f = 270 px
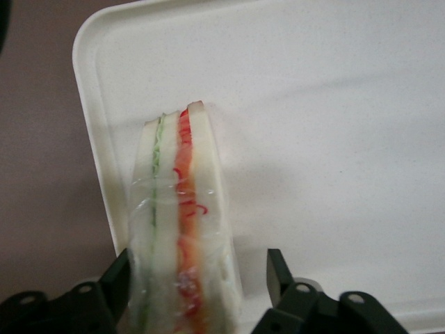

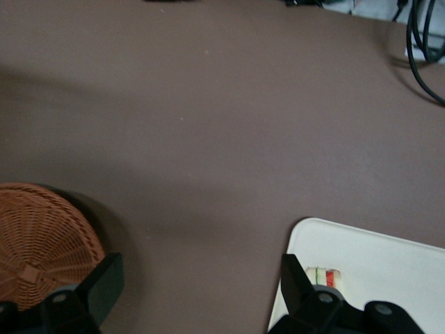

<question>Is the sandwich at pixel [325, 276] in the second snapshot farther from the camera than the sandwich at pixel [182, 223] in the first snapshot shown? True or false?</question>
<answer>True.</answer>
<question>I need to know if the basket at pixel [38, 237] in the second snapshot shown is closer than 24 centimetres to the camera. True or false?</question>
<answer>False.</answer>
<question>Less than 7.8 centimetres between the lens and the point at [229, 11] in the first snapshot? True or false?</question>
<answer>False.</answer>
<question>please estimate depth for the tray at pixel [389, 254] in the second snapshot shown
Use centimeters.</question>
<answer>About 39.9 centimetres.</answer>
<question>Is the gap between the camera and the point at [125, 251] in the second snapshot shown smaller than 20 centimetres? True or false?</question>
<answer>False.</answer>
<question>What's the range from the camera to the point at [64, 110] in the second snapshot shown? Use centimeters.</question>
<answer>About 44.4 centimetres.</answer>
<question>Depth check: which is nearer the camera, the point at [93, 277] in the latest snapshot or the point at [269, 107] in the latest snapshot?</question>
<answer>The point at [93, 277] in the latest snapshot.</answer>
